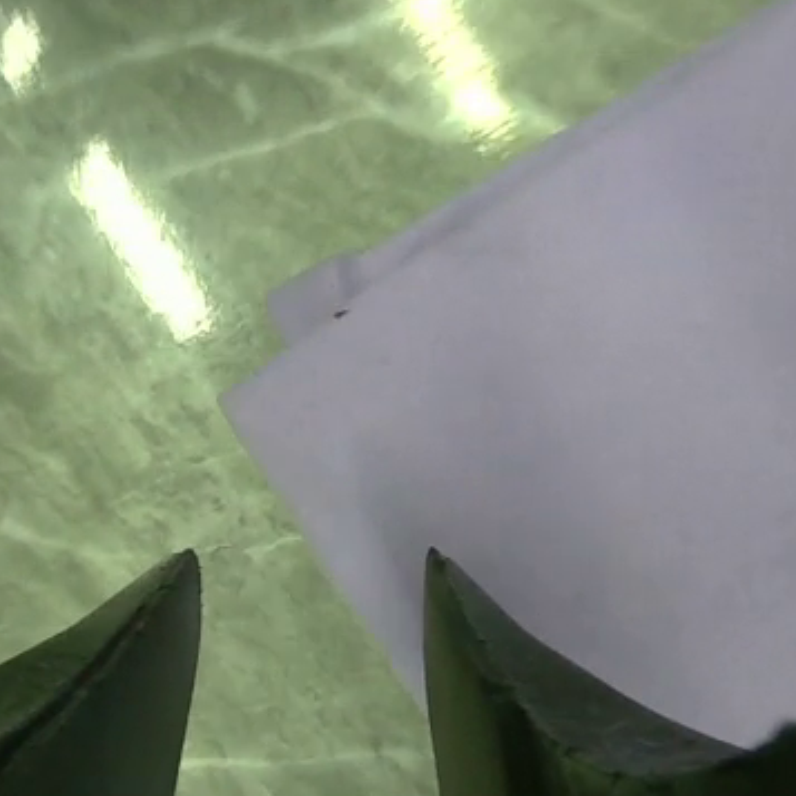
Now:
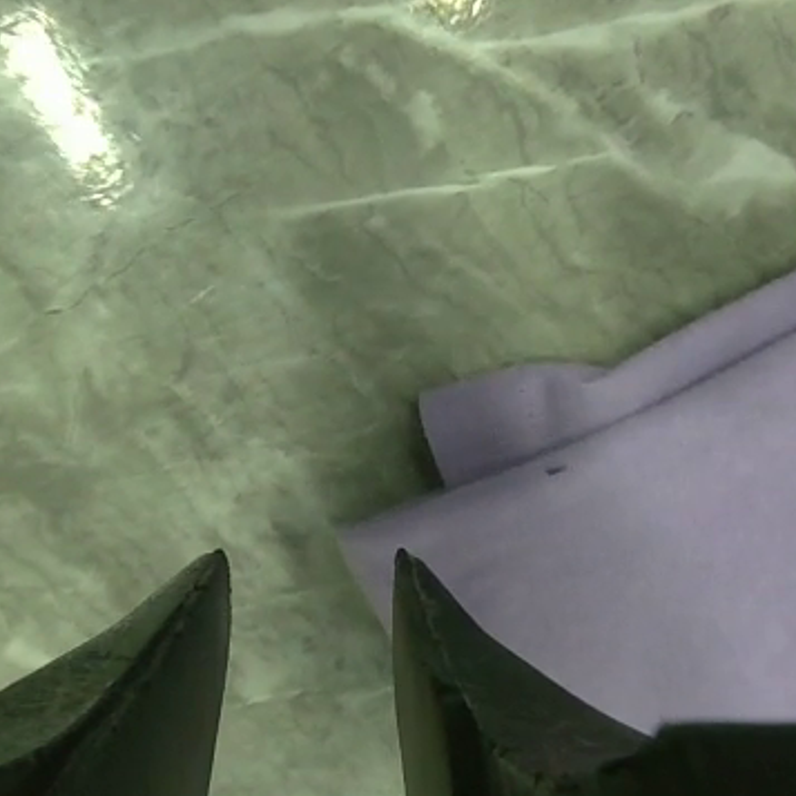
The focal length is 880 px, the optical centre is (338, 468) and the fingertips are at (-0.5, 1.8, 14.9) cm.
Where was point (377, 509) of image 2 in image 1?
[245, 377]
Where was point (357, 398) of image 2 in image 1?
[228, 302]
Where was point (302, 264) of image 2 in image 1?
[179, 209]
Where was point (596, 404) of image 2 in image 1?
[367, 267]
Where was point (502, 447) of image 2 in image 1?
[314, 312]
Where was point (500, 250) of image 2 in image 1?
[310, 185]
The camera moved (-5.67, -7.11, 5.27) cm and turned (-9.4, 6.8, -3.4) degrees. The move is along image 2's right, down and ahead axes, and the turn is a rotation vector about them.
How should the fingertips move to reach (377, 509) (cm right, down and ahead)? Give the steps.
Match in image 1: (245, 377)
Lens distortion: small
Without the rotation = (245, 377) rotated by (9.4, -6.8, 3.4) degrees = (143, 215)
Disparity in y = 215 - 509 = -294 px
Pixels from centre = 215 - 468 = -253 px
Depth = (focal length * move down - pixels from centre * move ahead) / disparity = (880 * (-7.11) - (-253) * 5.27) / (-294) = (-6256.8 - (-1333.31)) / (-294) = -4923.49 / (-294) = 16.7 cm
Right of the camera = (x - centre x) * depth / focal length = (377 - 338) * 16.7 / 880 = 0.7 cm
Down from the camera = (y - centre y) * depth / focal length = (509 - 468) * 16.7 / 880 = 0.8 cm
From the fingertips = (right, down, depth) - fingertips = (0.7, 0.8, 16.7) - (-0.5, 1.8, 14.9) = (1.2, -1.0, 1.8) cm
Would the fingertips close on that exact spot? no
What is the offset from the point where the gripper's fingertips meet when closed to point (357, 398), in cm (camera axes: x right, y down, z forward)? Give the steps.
Match in image 1: (228, 302)
Lens distortion: small
Without the rotation = (228, 302) rotated by (9.4, -6.8, 3.4) degrees = (127, 131)
Disparity in y = 131 - 398 = -267 px
Pixels from centre = 131 - 468 = -337 px
Depth = (focal length * move down - pixels from centre * move ahead) / disparity = (880 * (-7.11) - (-337) * 5.27) / (-267) = (-6256.8 - (-1775.99)) / (-267) = -4480.81 / (-267) = 16.8 cm
Right of the camera = (x - centre x) * depth / focal length = (357 - 338) * 16.8 / 880 = 0.4 cm
Down from the camera = (y - centre y) * depth / focal length = (398 - 468) * 16.8 / 880 = -1.3 cm
From the fingertips = (right, down, depth) - fingertips = (0.4, -1.3, 16.8) - (-0.5, 1.8, 14.9) = (0.9, -3.1, 1.9) cm
Would the fingertips close on that exact spot? no
